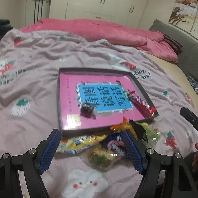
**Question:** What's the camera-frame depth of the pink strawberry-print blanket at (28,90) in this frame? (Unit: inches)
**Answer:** 9.8 inches

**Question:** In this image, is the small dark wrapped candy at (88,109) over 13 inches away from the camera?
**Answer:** no

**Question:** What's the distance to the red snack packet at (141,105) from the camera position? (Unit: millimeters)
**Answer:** 314 millimeters

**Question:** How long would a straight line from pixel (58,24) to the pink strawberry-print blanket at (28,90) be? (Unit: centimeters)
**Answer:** 67.8 centimeters

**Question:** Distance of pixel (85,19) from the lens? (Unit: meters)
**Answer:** 0.998 meters

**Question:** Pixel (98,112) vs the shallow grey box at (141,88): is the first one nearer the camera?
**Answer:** yes

